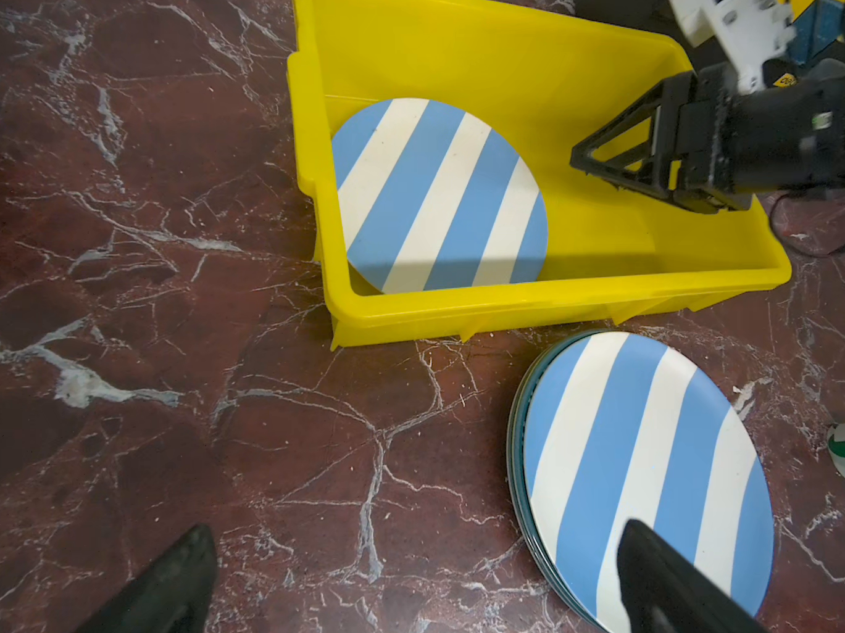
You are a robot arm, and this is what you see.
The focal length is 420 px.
**Question:** If I wanted my jaws lined up with the blue-and-white striped plate @ 629,440, how far would I slide sideways (millimetres)? Roughly is fine. Leave out the unit. Count right as positive.
**Answer:** 168

**Question:** how far ahead along the gripper direction is the yellow plastic bin @ 542,72
[millimetres] Roughly is fine. Leave out the unit.
**Answer:** 378

**Question:** how far is the yellow plastic bin @ 542,72 off the gripper centerline, left or right (millimetres)? Roughly is fine. Leave out the unit. Count right as positive.
**Answer:** 124

